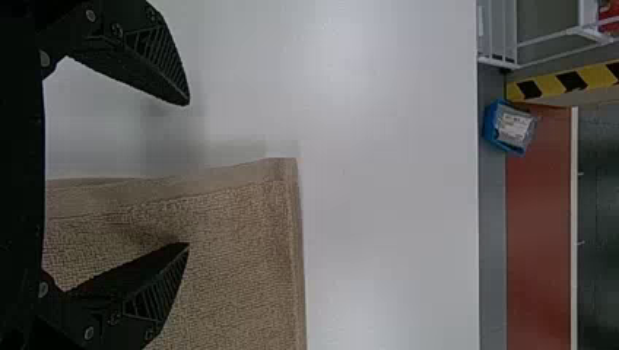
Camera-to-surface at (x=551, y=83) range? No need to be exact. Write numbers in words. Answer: One hundred sixty-two centimetres
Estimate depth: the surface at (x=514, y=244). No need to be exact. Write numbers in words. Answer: One hundred ninety-five centimetres
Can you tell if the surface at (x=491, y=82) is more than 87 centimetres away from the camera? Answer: Yes
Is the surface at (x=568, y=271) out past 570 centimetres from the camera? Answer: No
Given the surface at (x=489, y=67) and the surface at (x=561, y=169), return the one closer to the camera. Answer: The surface at (x=489, y=67)
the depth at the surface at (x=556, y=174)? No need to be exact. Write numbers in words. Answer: Two hundred twenty centimetres
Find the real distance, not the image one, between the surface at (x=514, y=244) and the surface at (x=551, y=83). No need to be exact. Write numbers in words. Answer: Ninety-six centimetres
